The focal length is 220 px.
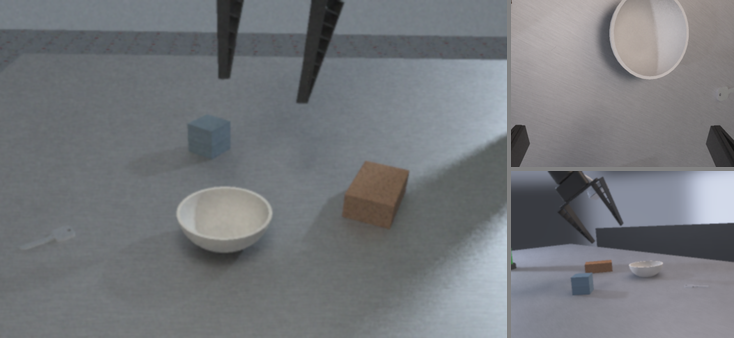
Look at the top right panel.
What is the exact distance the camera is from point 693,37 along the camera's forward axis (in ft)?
0.92

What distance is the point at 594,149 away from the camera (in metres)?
0.25

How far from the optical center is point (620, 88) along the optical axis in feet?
0.81

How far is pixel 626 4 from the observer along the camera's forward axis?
218 mm

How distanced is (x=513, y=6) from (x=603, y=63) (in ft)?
0.32

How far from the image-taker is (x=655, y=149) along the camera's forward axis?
0.28 meters

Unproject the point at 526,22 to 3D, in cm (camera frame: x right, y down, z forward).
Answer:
(-8.5, -5.5, 19.8)

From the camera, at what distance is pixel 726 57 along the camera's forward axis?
31.0 centimetres

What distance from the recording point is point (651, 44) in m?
0.25

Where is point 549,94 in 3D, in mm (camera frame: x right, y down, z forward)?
(-70, 10, 217)

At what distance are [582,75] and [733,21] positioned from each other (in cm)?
22.1

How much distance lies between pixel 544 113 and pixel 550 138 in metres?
0.03

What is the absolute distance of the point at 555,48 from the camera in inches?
8.36

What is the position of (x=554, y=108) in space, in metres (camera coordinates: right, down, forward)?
(-0.067, 0.024, 0.221)

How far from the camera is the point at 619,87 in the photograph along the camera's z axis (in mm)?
248
